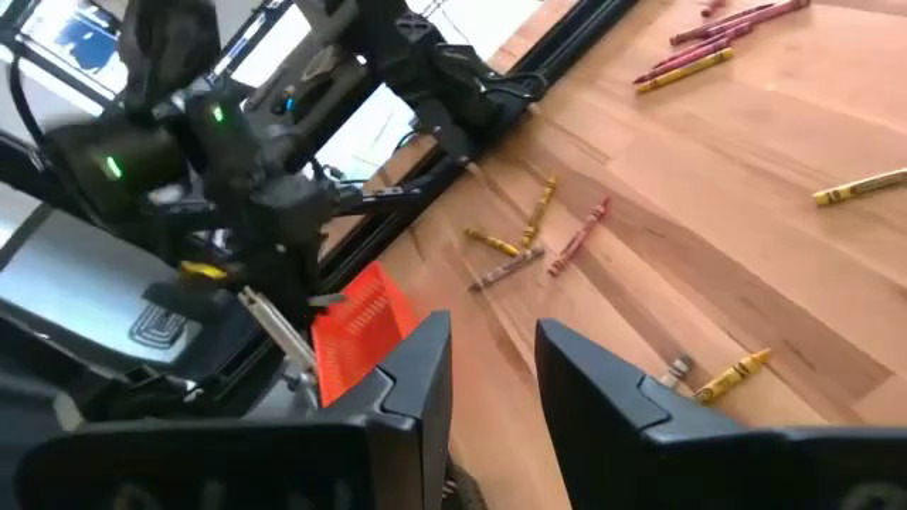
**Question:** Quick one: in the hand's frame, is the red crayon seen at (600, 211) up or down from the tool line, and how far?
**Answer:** Down 5.7 centimeters

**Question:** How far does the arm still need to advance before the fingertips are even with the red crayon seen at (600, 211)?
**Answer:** 32.4 centimeters

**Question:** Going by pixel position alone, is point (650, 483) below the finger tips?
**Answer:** Yes

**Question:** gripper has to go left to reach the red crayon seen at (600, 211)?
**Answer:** No

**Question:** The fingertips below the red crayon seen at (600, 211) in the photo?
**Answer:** Yes

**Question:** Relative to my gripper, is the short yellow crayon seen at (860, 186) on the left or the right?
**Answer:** Right

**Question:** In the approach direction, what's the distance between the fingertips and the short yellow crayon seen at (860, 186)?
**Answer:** 20.5 centimeters

